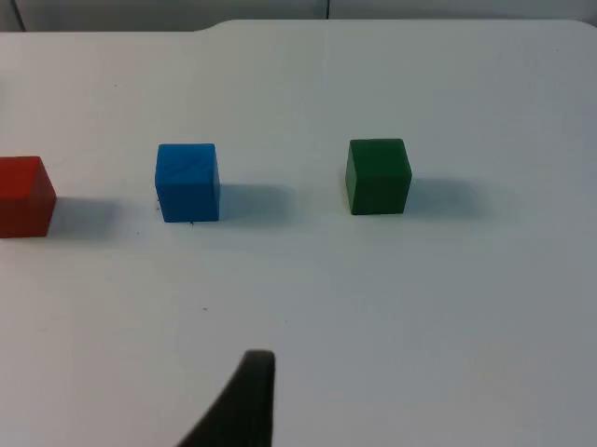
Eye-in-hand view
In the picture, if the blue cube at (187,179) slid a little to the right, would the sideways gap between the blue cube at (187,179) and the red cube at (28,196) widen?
yes
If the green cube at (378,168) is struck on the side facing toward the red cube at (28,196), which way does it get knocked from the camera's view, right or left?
right
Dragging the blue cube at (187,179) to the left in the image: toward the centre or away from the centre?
away from the centre
